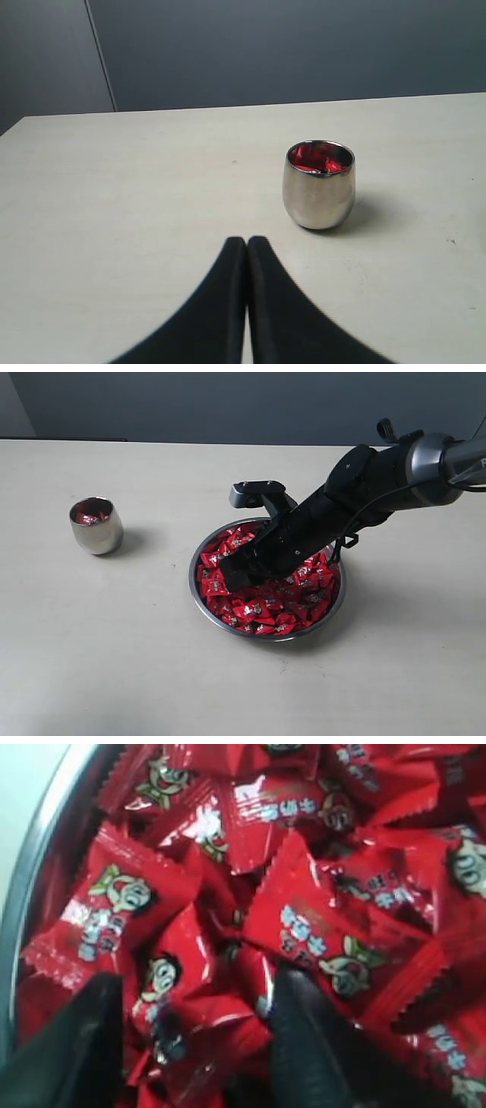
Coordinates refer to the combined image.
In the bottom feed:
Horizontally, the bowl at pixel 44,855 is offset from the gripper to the left.
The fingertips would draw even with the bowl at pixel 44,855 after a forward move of 0.044m.
